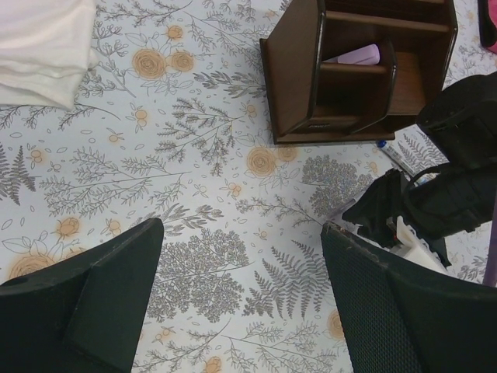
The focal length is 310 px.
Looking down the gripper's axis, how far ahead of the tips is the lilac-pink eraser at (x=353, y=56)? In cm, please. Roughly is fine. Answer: about 26 centimeters
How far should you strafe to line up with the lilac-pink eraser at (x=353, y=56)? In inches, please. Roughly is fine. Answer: 5 inches to the right
